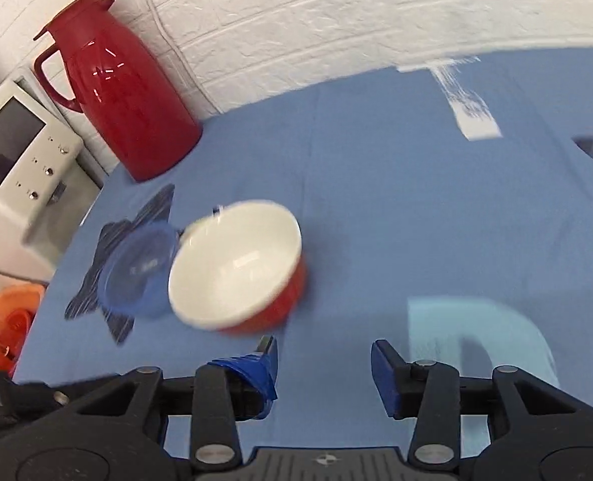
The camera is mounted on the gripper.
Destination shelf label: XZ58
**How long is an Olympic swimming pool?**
50 metres.

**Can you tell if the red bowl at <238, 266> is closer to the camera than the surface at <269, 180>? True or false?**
True

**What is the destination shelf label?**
The destination shelf label is XZ58.

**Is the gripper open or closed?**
The gripper is open.

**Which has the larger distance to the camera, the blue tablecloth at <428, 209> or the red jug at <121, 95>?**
The red jug

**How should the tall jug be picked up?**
By its handle, keeping it upright.

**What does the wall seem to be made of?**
White-painted brick.

